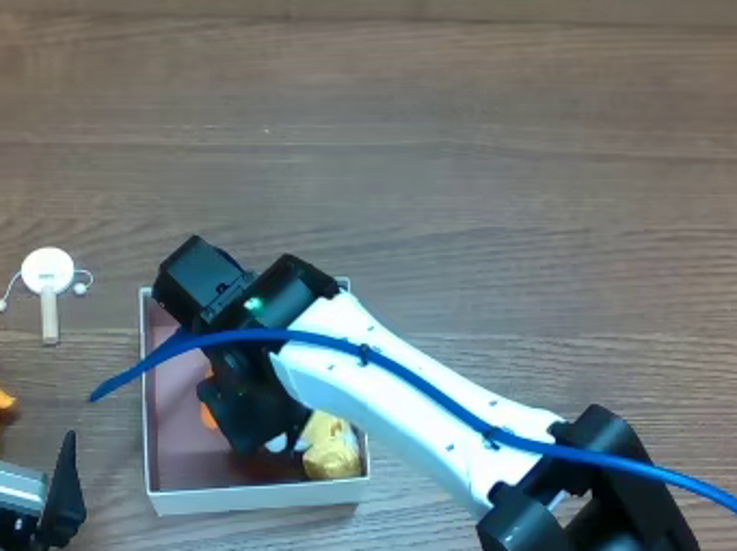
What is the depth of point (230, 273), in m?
0.68
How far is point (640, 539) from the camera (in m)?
0.51
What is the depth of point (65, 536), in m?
0.73
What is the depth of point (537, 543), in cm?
46.4
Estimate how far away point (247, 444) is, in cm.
77.3
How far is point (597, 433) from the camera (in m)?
0.48
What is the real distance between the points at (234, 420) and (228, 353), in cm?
17.2
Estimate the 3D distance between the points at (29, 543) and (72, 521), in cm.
3.5
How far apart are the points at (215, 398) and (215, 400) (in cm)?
0.2
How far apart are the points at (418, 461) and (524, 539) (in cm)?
9.8
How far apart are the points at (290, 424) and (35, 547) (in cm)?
21.5
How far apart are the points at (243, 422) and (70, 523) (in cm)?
15.3
